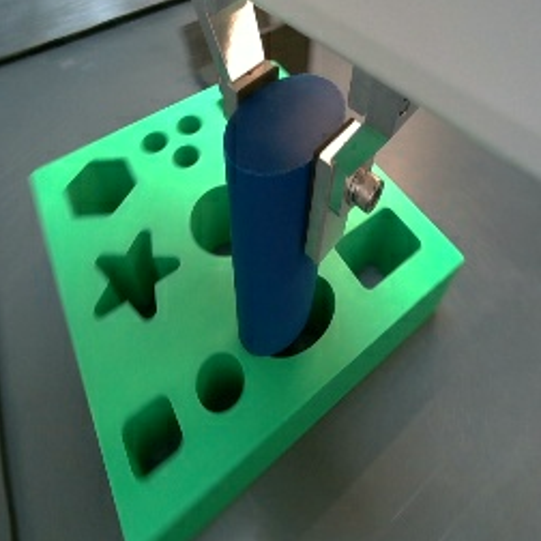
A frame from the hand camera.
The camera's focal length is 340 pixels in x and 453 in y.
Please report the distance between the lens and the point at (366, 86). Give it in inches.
around 4.1 inches
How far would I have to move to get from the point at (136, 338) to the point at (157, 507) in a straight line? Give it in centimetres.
around 7.1 centimetres
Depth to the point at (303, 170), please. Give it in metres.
around 0.110 metres
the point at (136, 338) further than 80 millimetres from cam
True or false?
true
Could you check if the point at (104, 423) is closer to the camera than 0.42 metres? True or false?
true
